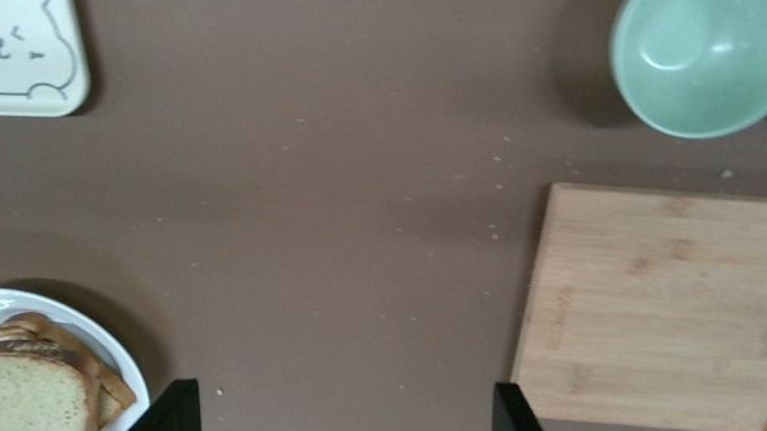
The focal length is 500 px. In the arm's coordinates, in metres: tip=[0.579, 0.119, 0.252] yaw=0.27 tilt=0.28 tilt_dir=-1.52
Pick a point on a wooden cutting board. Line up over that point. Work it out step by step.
Wooden cutting board: pixel (658, 317)
Spot straight below the gripper: (387, 166)
Error right in the picture ≈ 0.235 m
Error up in the picture ≈ -0.129 m
Picture right, in the arm's axes = (cos(yaw), sin(yaw)) = (cos(0.27), sin(0.27)) = (0.964, 0.267)
Picture up, in the arm's axes = (-sin(yaw), cos(yaw)) = (-0.267, 0.964)
Move = error right · picture right + error up · picture up = 0.235 · (0.964, 0.267) + (-0.129) · (-0.267, 0.964) = (0.261, -0.062) m
New position = tip + move = (0.579, 0.119) + (0.261, -0.062) = (0.840, 0.057) m
Length of the move = √(0.261² + (-0.062)²) = 0.268 m
Already lined up (within 0.02 m)? 0.268 ≥ 0.02, so no
